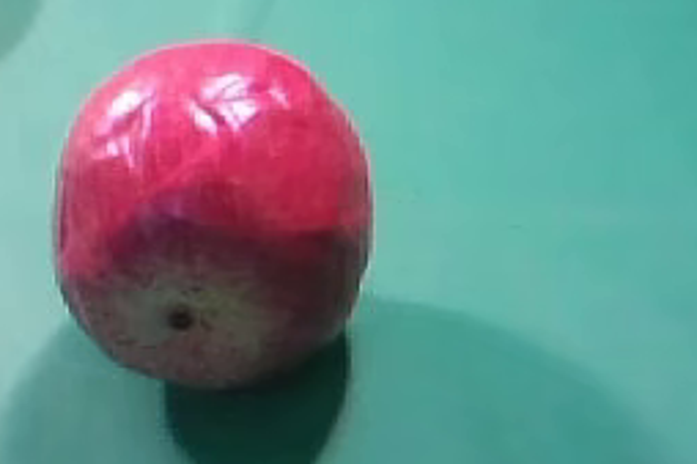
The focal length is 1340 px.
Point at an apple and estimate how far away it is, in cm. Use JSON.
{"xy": [212, 210], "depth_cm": 28.8}
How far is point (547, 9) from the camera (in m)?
0.505
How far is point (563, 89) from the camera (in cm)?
46.0
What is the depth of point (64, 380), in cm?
34.8
